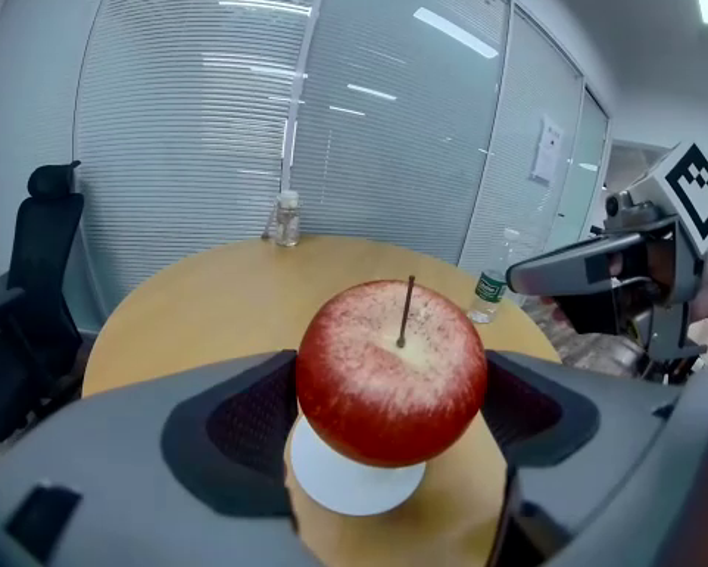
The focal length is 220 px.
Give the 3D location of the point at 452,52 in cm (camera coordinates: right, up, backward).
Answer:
(45.6, 115.8, -68.3)

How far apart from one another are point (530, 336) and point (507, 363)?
0.519 metres

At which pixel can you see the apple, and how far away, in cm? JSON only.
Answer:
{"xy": [390, 374], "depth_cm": 5.9}

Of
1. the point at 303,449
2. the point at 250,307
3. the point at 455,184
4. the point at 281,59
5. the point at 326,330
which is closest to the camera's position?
the point at 326,330

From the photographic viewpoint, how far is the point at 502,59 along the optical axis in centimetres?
71.8

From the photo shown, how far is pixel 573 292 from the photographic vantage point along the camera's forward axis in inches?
4.24

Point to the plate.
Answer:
(348, 489)

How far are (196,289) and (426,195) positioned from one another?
1054mm

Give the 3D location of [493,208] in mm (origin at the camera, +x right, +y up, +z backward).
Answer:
(909, 478, -1212)

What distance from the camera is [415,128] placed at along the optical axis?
86.9 centimetres

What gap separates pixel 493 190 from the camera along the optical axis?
3.766 feet

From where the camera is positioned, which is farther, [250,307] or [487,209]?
[487,209]

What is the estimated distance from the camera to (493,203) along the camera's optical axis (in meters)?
1.195

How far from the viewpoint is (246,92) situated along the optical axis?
2.128ft

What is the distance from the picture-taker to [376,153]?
0.894 metres

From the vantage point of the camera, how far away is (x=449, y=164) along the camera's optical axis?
0.996 meters

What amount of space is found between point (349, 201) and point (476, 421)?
0.938 m

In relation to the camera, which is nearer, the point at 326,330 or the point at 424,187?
the point at 326,330

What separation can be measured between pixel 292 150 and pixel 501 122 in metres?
1.212
